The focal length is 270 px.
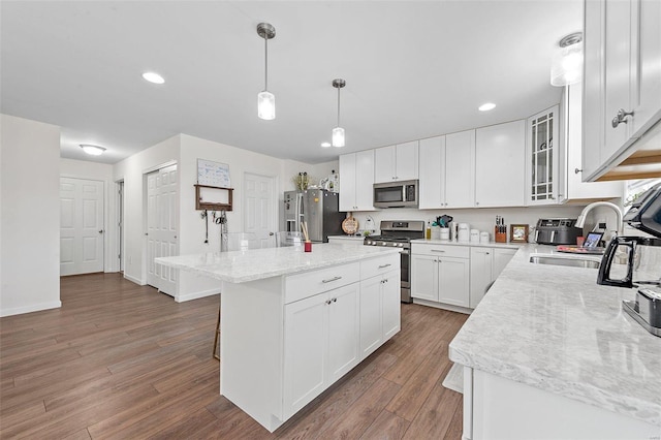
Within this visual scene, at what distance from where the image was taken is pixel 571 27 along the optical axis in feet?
5.49

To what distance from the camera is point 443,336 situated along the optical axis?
2697 millimetres

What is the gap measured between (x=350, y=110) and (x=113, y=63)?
212 cm

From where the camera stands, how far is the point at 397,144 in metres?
4.18

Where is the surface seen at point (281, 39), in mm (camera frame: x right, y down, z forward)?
(-333, -1225, 1834)

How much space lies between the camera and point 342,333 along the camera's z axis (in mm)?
1840

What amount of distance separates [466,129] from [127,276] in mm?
6451

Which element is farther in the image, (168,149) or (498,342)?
(168,149)

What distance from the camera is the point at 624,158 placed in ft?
2.55

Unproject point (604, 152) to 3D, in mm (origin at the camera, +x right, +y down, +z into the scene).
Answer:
(872, -215, 858)

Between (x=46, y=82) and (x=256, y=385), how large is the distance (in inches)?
126

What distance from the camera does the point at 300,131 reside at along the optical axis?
3699 millimetres

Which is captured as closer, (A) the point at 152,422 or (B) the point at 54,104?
(A) the point at 152,422

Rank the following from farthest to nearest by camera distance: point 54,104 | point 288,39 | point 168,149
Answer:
point 168,149 > point 54,104 > point 288,39

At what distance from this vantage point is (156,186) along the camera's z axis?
452 cm

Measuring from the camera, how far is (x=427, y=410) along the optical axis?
1654 mm

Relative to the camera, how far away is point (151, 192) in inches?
184

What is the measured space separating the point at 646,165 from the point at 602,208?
235 cm

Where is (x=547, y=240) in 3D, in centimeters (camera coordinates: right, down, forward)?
(232, 21, 288)

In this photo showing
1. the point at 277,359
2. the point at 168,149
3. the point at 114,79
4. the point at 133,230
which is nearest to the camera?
the point at 277,359

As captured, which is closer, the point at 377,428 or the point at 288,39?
the point at 377,428

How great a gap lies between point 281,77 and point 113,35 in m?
1.16

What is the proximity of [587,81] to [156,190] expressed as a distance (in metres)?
5.23
